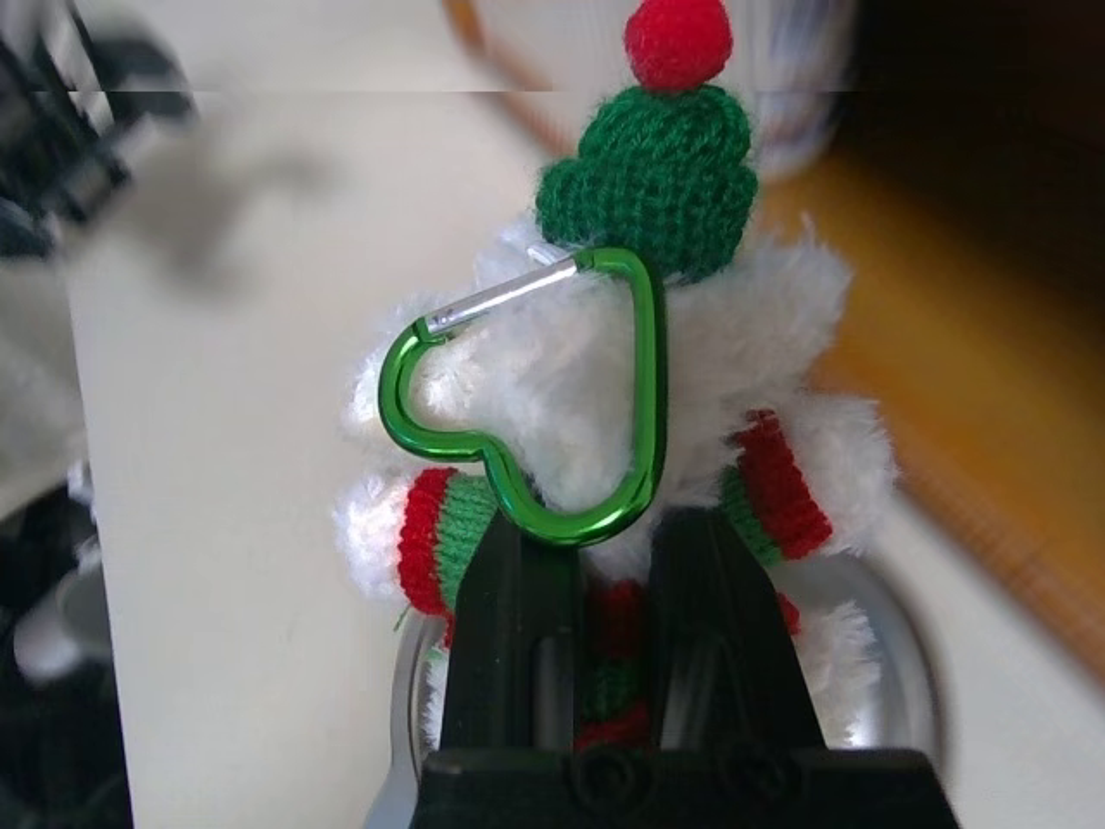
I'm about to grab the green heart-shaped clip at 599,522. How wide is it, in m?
around 0.039m

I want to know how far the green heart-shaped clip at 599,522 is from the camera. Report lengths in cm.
around 8.1cm

